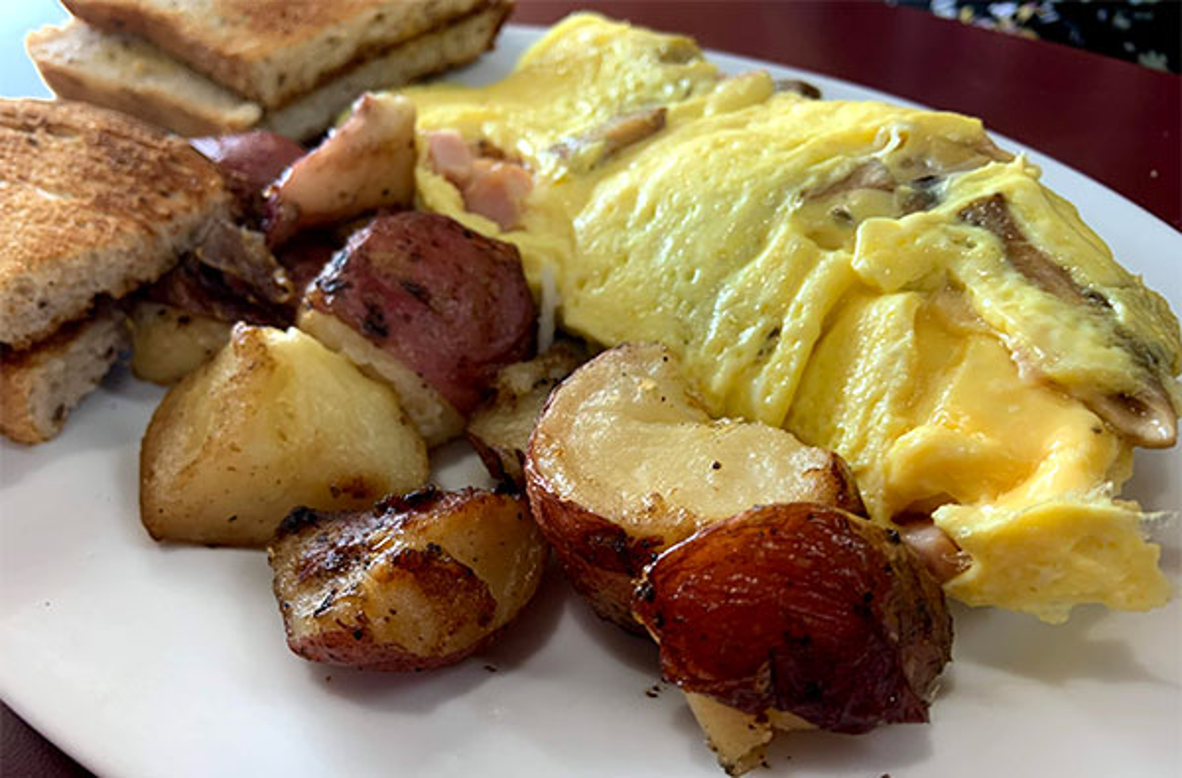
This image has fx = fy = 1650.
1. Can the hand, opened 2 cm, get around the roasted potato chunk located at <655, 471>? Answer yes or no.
No
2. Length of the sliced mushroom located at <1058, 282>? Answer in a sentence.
At its longest, the sliced mushroom located at <1058, 282> measures roughly 4.5 cm.
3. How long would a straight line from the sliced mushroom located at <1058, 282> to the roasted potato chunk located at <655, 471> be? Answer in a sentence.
The distance of the sliced mushroom located at <1058, 282> from the roasted potato chunk located at <655, 471> is about 7.0 cm.
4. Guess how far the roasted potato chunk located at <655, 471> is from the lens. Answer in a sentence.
The camera is separated from the roasted potato chunk located at <655, 471> by 24.1 cm.
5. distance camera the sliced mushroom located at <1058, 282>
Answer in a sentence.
The camera is separated from the sliced mushroom located at <1058, 282> by 25.3 cm.
